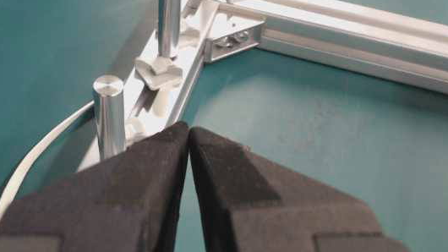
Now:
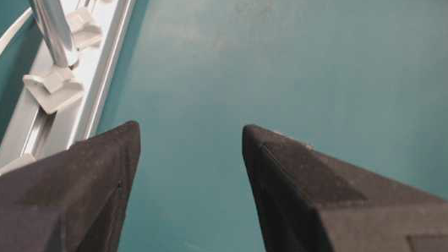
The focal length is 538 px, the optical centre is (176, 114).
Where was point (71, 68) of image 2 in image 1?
hidden
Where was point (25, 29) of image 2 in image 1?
[71, 130]
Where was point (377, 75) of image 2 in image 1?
[417, 223]
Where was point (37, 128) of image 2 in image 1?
hidden
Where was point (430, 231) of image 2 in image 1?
on the gripper
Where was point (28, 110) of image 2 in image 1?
hidden
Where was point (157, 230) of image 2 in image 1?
out of view
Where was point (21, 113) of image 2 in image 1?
hidden
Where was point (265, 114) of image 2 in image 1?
hidden
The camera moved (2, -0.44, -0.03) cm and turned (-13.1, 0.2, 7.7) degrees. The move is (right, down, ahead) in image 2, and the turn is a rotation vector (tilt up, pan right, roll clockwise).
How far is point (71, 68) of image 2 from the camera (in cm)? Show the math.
In image 1: hidden, so can't triangulate
Estimated depth ≈ 23.9 cm
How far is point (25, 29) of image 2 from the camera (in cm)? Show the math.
In image 1: (71, 130)
Lens distortion: small
With the camera's turn undone = (71, 130) rotated by (13.1, -0.2, -7.7) degrees = (62, 20)
Shift in x = 62 − 25 = 37 px
Pixels from centre = 62 − 176 = -114 px
Depth = (focal length × move right − pixels from centre × move ahead) ÷ shift = (538 × 2 − (-114) × (-0.03)) ÷ 37 = (1076 − 3.42) ÷ 37 = 1072.58 ÷ 37 = 29.0 cm
